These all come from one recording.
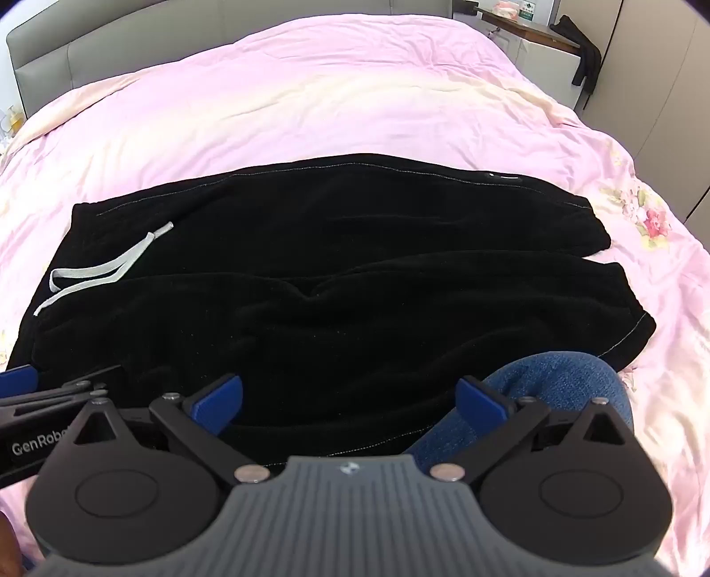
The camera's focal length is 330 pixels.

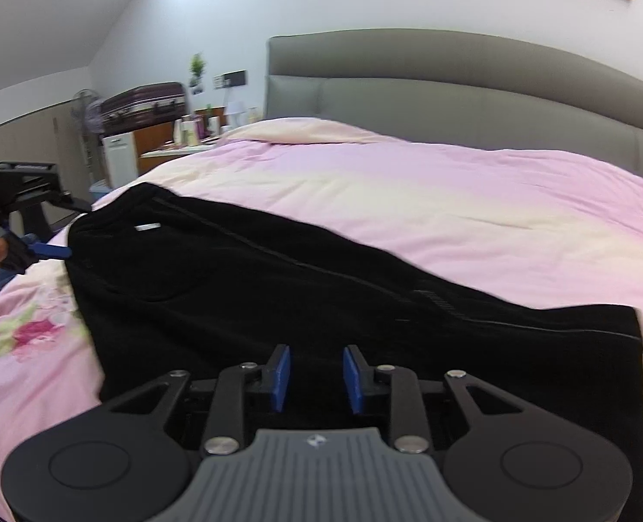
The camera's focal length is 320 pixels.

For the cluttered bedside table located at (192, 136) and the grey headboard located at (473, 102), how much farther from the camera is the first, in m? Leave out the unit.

0.656

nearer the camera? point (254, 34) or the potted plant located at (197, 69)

point (254, 34)

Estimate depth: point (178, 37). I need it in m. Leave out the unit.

1.680

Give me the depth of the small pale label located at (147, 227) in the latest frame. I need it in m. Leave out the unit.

0.422

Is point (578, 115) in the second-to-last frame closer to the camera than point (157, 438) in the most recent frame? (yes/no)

No.

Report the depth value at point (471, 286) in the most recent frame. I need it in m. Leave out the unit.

0.343

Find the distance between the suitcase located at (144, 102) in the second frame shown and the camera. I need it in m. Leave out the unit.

1.628

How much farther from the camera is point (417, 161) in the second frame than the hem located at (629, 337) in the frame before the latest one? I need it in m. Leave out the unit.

0.427

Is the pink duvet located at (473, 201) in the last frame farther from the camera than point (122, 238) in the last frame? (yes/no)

Yes.

